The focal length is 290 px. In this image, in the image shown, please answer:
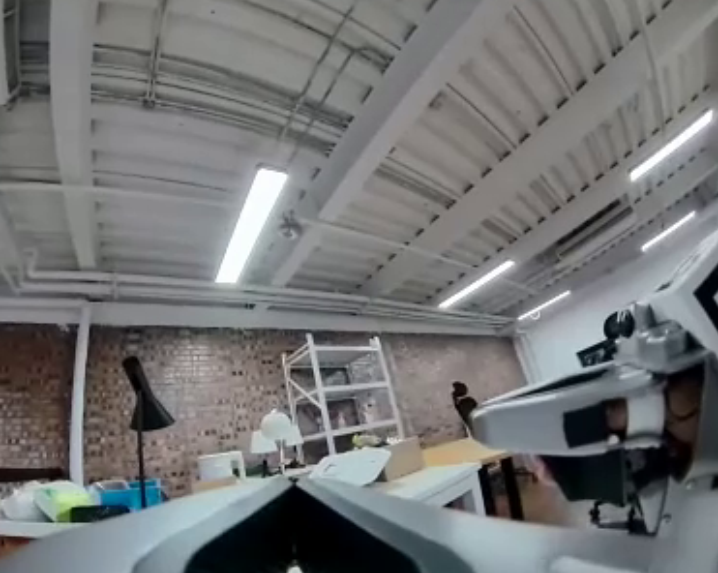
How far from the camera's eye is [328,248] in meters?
3.378

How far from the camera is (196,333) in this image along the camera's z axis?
9.069 feet

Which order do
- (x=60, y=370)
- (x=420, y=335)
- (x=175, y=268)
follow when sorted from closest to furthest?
(x=60, y=370) < (x=175, y=268) < (x=420, y=335)

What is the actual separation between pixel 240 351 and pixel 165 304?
989 mm

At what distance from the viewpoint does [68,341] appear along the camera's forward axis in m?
1.887

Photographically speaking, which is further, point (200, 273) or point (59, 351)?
point (200, 273)

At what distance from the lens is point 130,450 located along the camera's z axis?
1775 mm

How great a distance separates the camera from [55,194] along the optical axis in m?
1.520

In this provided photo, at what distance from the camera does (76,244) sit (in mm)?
1701

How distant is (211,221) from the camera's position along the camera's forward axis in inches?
97.45

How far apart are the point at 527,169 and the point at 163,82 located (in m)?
3.085

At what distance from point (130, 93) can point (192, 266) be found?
6.161ft

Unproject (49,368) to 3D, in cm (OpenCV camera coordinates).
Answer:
(-275.7, 65.3, 165.0)

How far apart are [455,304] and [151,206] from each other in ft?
16.278

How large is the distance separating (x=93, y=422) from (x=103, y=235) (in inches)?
69.07

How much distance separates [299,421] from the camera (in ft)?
9.390

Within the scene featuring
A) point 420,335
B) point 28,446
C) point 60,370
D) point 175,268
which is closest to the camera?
point 28,446

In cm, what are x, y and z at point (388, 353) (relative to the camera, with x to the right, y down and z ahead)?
(46.6, 101.4, 450.8)

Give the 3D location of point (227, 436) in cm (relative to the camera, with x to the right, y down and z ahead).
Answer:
(-123.2, 144.9, 238.9)

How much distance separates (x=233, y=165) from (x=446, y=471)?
2.353m

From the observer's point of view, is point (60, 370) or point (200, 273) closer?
point (60, 370)

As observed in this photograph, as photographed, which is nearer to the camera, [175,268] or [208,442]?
[208,442]

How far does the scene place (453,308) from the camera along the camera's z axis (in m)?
5.440
